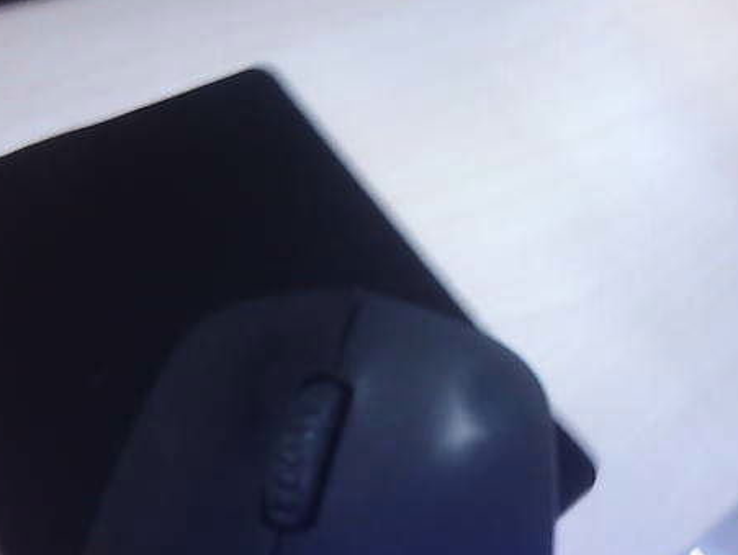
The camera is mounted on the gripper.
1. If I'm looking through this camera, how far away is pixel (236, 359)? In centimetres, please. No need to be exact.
10 centimetres
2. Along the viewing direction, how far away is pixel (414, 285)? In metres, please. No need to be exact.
0.29 metres
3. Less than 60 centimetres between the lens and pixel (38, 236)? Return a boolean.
true
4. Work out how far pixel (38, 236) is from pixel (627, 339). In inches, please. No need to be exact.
9 inches
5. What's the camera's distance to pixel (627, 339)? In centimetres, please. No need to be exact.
31 centimetres
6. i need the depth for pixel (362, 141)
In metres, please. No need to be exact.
0.32 metres
